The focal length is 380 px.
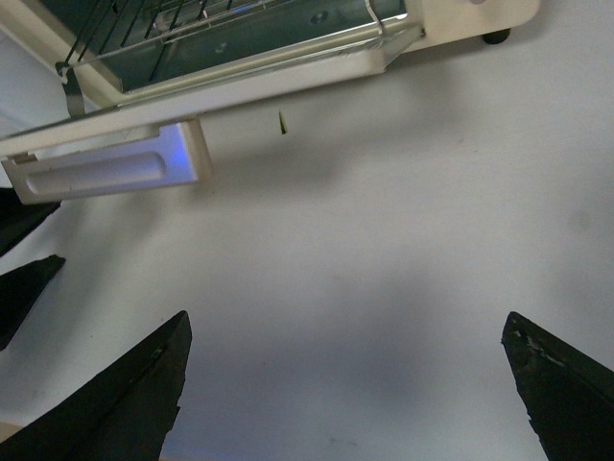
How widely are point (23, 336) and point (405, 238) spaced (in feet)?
1.081

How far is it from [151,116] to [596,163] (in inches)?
9.05

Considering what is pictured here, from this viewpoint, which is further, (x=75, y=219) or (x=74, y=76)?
(x=75, y=219)

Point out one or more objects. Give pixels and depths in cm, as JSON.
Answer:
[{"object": "handle", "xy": [115, 174], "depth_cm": 20.4}, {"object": "small green leaf scrap", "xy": [283, 125], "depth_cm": 30.9}]

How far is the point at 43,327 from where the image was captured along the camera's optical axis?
0.321 meters

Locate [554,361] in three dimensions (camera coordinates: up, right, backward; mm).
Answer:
(-27, 53, -80)

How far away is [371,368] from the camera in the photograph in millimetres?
202

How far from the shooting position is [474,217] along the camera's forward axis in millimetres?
216

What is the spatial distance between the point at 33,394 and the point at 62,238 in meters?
0.142

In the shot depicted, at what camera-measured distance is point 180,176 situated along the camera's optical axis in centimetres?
18.7

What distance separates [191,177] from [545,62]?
23.1 centimetres

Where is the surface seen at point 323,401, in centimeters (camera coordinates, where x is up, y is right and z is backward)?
(-8.9, 0.9, -20.4)

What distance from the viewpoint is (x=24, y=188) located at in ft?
0.775

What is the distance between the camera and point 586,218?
0.193 m

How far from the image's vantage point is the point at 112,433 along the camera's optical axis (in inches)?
2.60

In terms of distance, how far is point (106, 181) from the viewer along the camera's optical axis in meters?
0.209

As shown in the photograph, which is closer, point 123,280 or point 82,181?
point 82,181

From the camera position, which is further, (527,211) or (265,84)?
(527,211)
